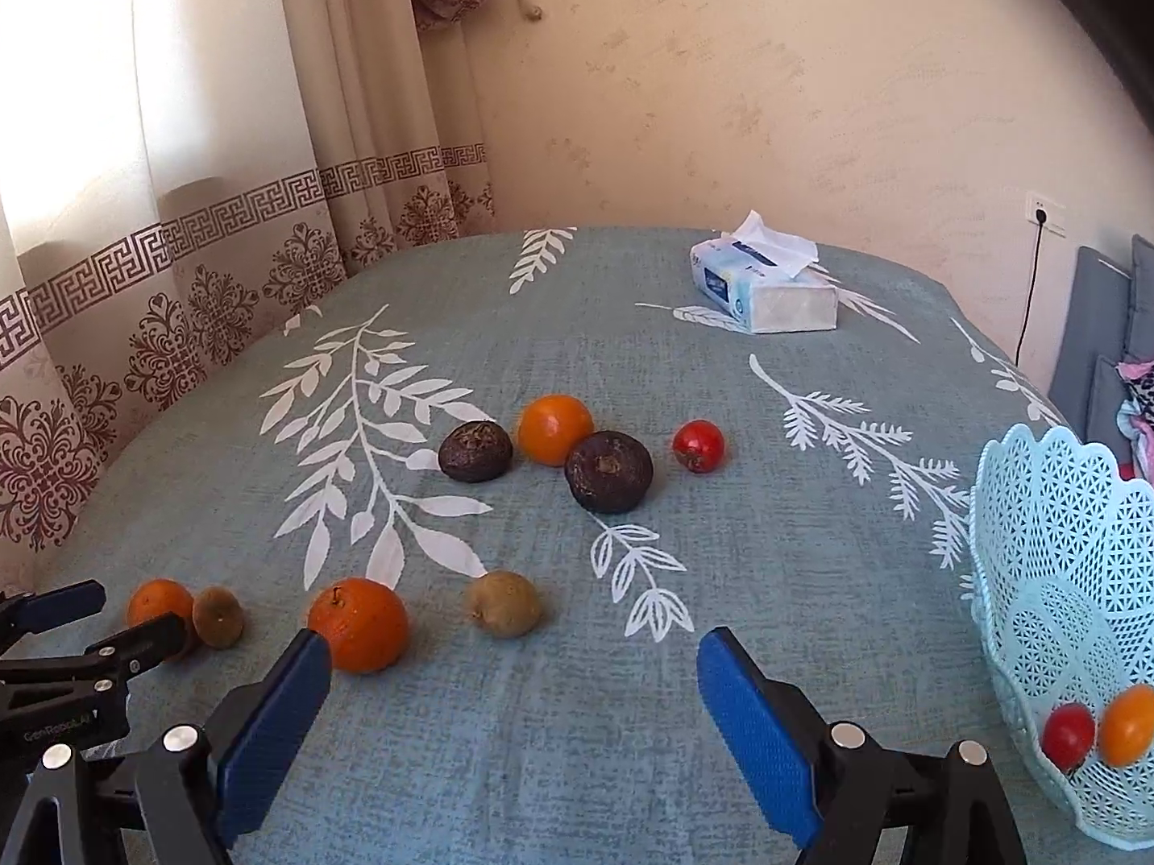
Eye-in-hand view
Going by the photo, to move the kiwi to where the red tomato at (x=698, y=447) is, would you go right or left?
[A] left
[B] right
[B] right
Find the tissue box at (x=765, y=285) in the image. Is the kiwi to the right or left of it?
[A] right
[B] left
[B] left
Is the width of the kiwi over 0.06 m?
[A] No
[B] Yes
[A] No
Image-space vertical direction of the red tomato at (x=698, y=447) relative to the tissue box at (x=765, y=285): up or down?
[A] up
[B] down
[B] down
With respect to the image's vertical axis, is the tissue box at (x=765, y=285) displaced down or up from the kiwi?
[A] down
[B] up
[B] up
If the robot picked up the kiwi and carried it to the tissue box at (x=765, y=285), would that object end up farther from the camera or closer to it than where it started?
[A] closer
[B] farther
[B] farther
